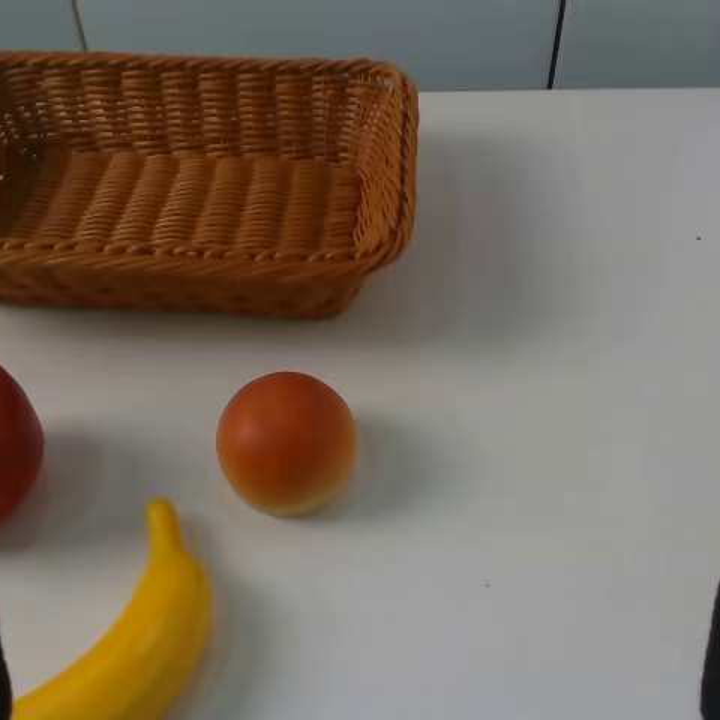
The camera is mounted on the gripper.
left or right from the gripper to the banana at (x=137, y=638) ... Left.
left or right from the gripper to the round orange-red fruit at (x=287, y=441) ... Left.
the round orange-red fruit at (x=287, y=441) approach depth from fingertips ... 25.9cm.
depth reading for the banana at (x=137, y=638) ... 35.6cm.
